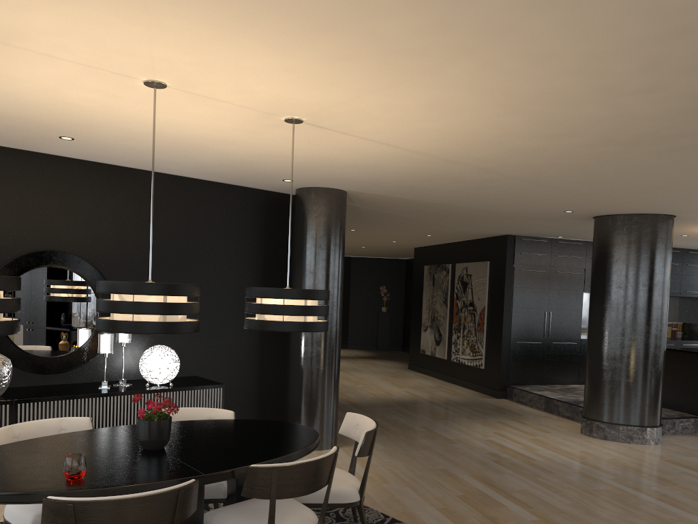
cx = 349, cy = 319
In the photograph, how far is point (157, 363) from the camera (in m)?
5.24

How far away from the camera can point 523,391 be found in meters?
9.66

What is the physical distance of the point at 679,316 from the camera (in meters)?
12.0

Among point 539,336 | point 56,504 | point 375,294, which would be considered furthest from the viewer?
point 375,294

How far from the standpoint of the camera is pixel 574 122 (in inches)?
142

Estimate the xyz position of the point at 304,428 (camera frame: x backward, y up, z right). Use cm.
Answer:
(-392, -71, -29)

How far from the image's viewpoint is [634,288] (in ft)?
23.4

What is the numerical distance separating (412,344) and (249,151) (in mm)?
9230

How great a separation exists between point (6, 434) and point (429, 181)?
4006 millimetres

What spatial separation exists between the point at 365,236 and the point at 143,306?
28.1 feet

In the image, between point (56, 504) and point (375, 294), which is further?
point (375, 294)

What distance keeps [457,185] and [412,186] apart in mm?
448

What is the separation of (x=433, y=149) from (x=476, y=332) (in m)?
6.75

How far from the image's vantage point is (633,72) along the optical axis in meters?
2.79

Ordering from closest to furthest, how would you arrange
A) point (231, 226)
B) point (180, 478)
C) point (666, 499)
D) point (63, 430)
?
point (180, 478), point (63, 430), point (666, 499), point (231, 226)

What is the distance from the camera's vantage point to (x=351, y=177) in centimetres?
561

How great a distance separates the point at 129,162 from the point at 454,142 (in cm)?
290

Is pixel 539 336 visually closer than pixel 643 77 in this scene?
No

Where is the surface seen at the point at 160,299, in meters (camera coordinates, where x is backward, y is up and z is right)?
(-3.10, 0.10, -0.97)

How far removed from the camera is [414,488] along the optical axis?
17.1ft

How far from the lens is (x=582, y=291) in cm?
1043

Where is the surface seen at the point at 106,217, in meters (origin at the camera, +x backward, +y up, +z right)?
(-5.43, 0.92, -2.19)

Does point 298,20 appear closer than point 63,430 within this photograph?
Yes
